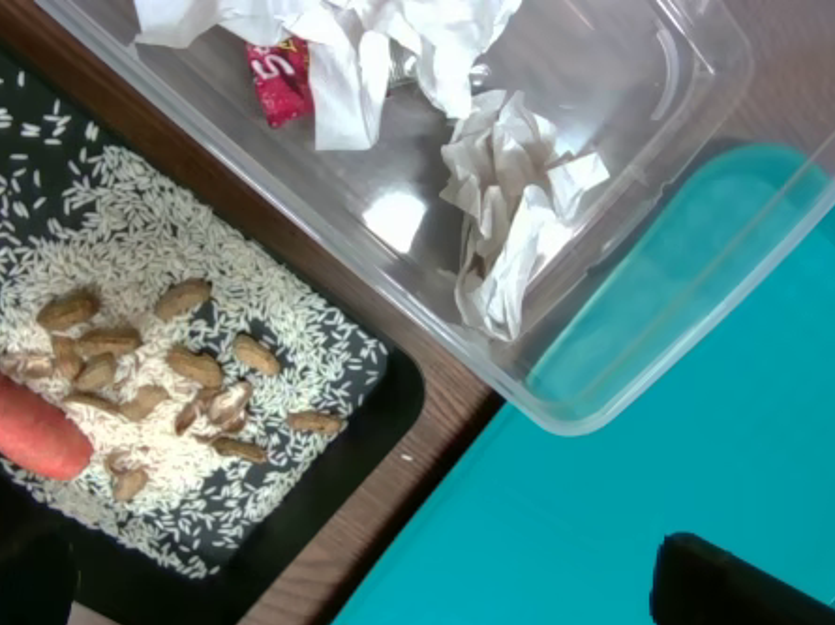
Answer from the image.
> If the image is covered over from the bottom upward, is the red wrapper hidden before the carrot?
no
> If this image were projected onto a thin screen and watched from in front of the screen, would the red wrapper appear to the left or right of the carrot?
right
> To approach the red wrapper from the side away from the carrot, do I come in from the right or left, in the camera view?
right
> For a loop over y counting down from height-1 in top-left-origin pixel coordinates, which is reached first, the carrot or the red wrapper?
the carrot
